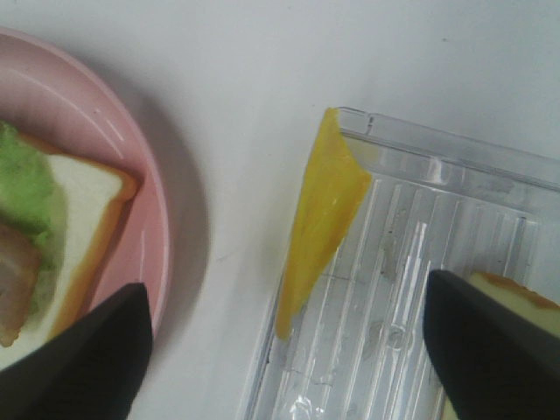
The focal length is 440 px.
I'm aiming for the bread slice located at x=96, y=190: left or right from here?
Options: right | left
left
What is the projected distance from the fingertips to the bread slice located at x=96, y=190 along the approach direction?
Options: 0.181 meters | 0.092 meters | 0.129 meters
0.092 meters
